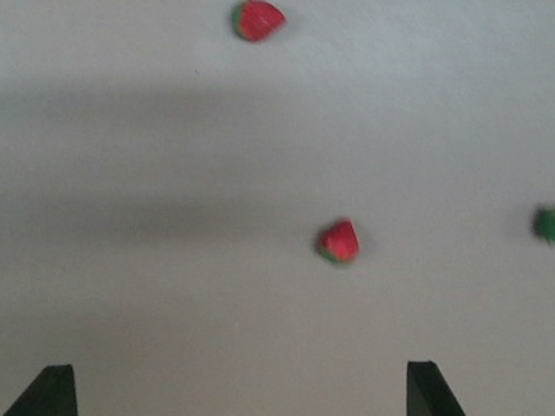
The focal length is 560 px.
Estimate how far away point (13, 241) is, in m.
0.471
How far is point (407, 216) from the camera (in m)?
0.463
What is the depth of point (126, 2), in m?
0.433
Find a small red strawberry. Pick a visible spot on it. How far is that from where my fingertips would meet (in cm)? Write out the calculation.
Where the fingertips would meet: pixel (242, 371), depth ≈ 16.4 cm
Small red strawberry: pixel (257, 19), depth ≈ 41.8 cm
Forward = object depth - fingertip depth = 41.8 - 16.4 = 25.4 cm
Right of the fingertips ≈ -0.5 cm
Down from the fingertips ≈ -17.0 cm
Total distance = √(forward² + right² + down²) = √(25.4² + (-0.5)² + (-17.0)²) = 30.6 cm
